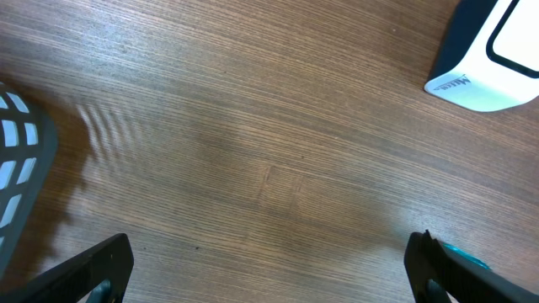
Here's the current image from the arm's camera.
(1) How far left or right of the fingertips is the white barcode scanner @ 483,77? Give it in cm.
Solution: Right by 19.6 cm
(2) remaining gripper advance to the white barcode scanner @ 483,77? Give it in cm.
Solution: 18.1 cm
